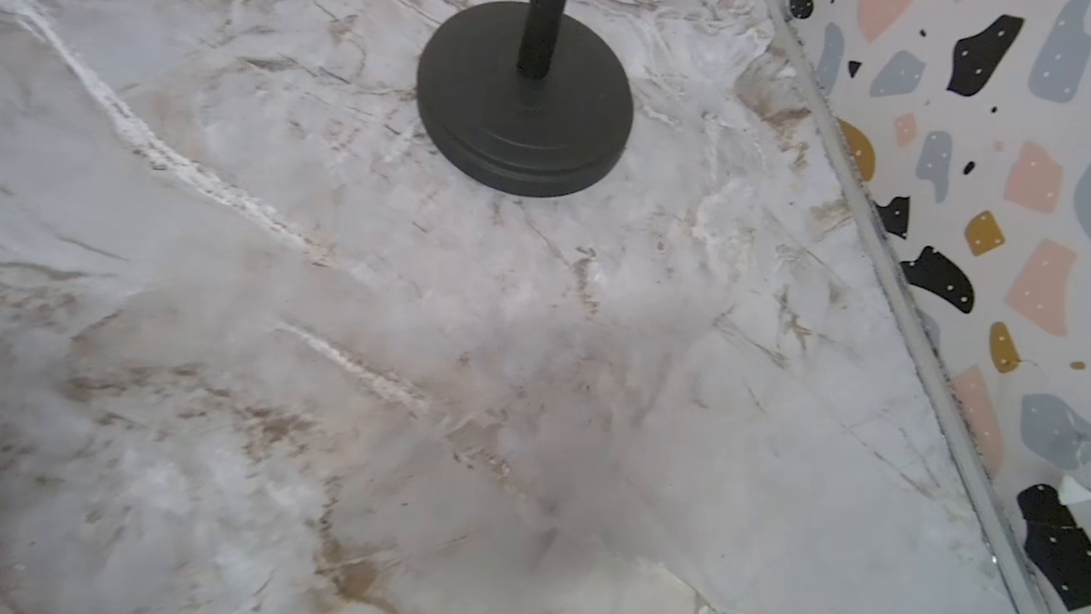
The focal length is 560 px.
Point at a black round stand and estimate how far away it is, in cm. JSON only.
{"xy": [525, 100], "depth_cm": 27.4}
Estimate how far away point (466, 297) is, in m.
0.247
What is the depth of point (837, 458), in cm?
25.4
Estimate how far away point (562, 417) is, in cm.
23.5
